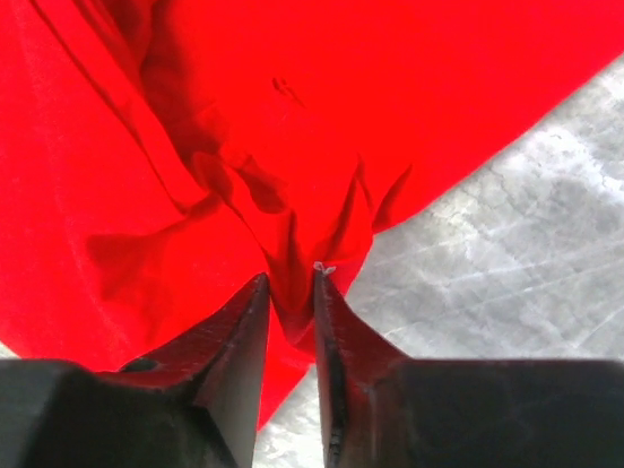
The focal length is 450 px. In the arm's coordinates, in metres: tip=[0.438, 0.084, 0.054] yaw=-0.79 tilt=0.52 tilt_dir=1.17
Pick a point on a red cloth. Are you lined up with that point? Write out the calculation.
Red cloth: pixel (323, 95)
Spot straight below the gripper: (298, 268)
Gap right in the picture: about 0.005 m
Gap up in the picture: about 0.059 m
Picture right, in the arm's axes = (cos(yaw), sin(yaw)) = (cos(-0.79), sin(-0.79)) = (0.704, -0.710)
Picture up, in the arm's axes = (-sin(yaw), cos(yaw)) = (0.710, 0.704)
Move = gap right * picture right + gap up * picture up = 0.005 * (0.704, -0.710) + 0.059 * (0.710, 0.704) = (0.045, 0.038) m
Goal = tip + move = (0.438, 0.084) + (0.045, 0.038) = (0.483, 0.122) m
Length of the move = sqrt(0.045^2 + 0.038^2) = 0.059 m
Lined up (within 0.02 m)? 0.059 >= 0.02, so no
